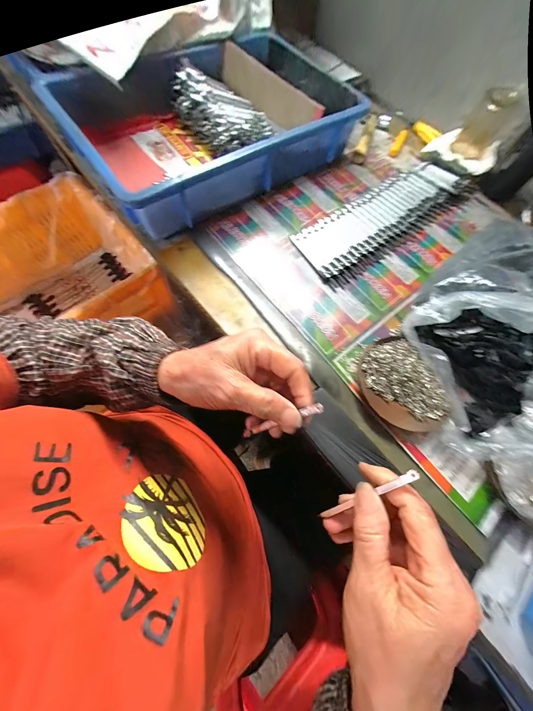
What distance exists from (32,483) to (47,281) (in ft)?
2.284

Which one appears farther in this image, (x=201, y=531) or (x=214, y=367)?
(x=201, y=531)

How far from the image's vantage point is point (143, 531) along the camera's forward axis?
182 millimetres

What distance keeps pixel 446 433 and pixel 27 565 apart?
36.3 centimetres

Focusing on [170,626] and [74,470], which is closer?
[170,626]

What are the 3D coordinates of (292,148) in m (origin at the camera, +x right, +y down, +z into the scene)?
(0.039, -0.310, 0.346)

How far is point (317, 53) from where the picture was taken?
1.607ft

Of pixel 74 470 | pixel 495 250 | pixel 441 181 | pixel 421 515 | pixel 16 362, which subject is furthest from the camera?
pixel 441 181

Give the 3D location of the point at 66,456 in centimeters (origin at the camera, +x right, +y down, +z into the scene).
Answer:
(-16.2, 8.1, 18.7)

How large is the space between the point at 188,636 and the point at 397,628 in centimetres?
13.3

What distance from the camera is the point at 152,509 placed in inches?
7.75

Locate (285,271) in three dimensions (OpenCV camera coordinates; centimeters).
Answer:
(2.8, -12.2, 33.7)

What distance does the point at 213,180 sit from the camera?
313 mm

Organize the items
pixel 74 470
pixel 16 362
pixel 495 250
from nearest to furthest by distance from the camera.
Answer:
pixel 74 470
pixel 16 362
pixel 495 250

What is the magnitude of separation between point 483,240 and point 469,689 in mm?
574

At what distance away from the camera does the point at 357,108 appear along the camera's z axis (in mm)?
356

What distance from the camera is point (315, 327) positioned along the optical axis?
1.025 ft

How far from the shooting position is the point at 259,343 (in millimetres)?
173

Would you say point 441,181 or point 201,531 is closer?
point 201,531

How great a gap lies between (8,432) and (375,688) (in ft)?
0.893

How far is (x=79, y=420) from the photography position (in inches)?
8.42

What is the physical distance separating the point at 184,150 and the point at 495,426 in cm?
61.9

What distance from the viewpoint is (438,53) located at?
0.493 meters
